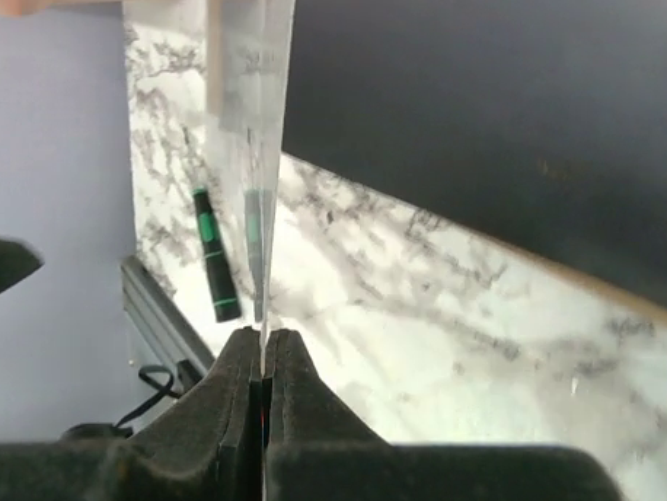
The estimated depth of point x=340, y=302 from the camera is 29.6 centimeters.
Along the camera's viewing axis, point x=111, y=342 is 70.1 centimeters out.
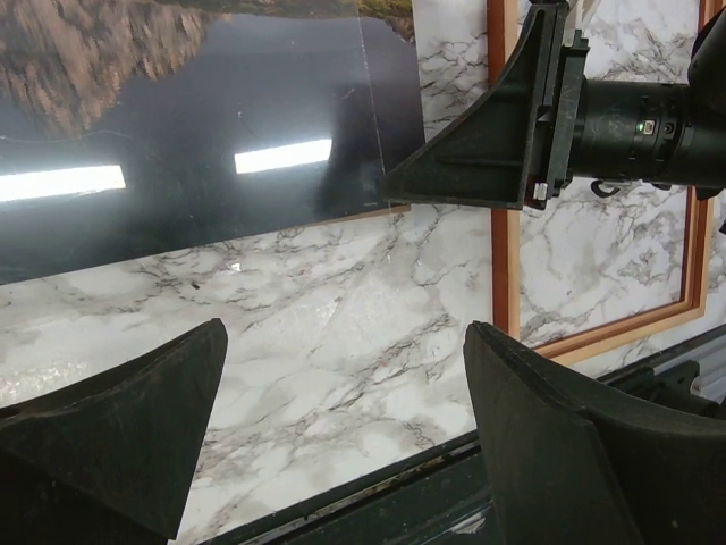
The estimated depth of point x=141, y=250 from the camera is 25.9 centimeters.
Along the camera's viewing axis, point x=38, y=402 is 8.2 centimeters out.
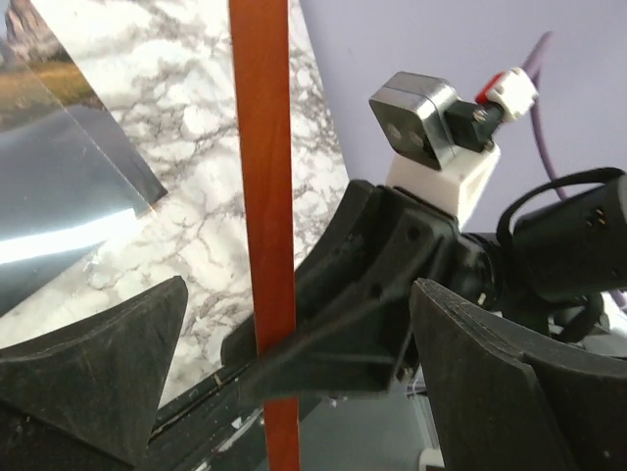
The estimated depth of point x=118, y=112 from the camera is 45.0 centimeters.
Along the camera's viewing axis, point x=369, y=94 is 83.0 centimeters out.
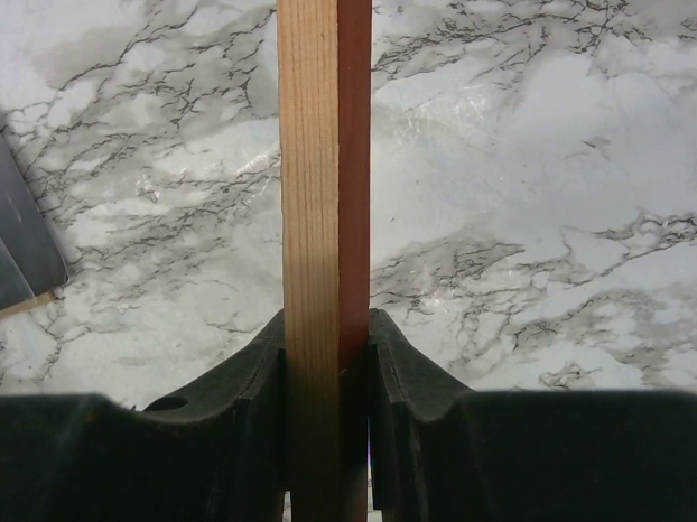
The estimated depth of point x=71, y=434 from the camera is 3.3 centimeters.
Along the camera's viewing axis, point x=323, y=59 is 9.2 centimeters out.
